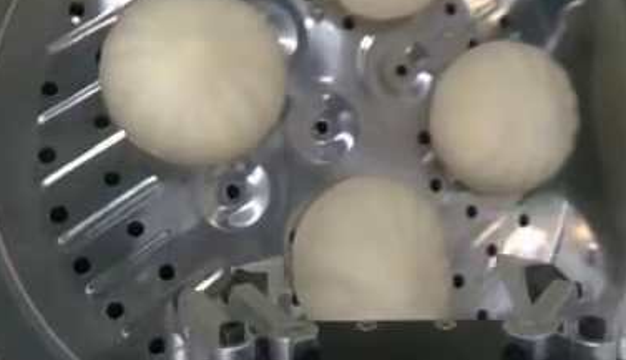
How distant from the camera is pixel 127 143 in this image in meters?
0.242

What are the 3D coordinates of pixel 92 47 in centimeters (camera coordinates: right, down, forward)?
(-9.4, -5.7, 24.2)

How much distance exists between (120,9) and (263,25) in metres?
0.069

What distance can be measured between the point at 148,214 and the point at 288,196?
0.060 meters

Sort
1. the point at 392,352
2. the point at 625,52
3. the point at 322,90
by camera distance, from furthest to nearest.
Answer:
1. the point at 322,90
2. the point at 625,52
3. the point at 392,352

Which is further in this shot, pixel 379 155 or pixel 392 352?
pixel 379 155

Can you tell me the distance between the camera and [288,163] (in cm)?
25.5

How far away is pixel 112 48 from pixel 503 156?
16.2cm

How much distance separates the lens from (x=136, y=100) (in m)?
0.206

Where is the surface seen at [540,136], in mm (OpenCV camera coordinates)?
(97, -18, 226)

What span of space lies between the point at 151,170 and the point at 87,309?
60 millimetres

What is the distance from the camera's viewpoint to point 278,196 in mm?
255

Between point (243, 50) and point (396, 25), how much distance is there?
0.303 ft

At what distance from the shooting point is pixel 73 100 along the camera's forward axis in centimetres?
23.9

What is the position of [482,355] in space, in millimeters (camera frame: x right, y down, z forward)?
(47, 48, 151)

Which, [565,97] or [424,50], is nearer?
[565,97]

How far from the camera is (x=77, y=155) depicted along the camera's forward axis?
0.781 ft

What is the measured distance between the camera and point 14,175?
0.232m

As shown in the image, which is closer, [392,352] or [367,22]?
[392,352]

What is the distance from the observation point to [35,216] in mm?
232

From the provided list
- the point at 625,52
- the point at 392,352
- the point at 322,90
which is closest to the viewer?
the point at 392,352

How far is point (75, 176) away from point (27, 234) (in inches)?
1.10

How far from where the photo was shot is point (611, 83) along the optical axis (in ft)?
0.744
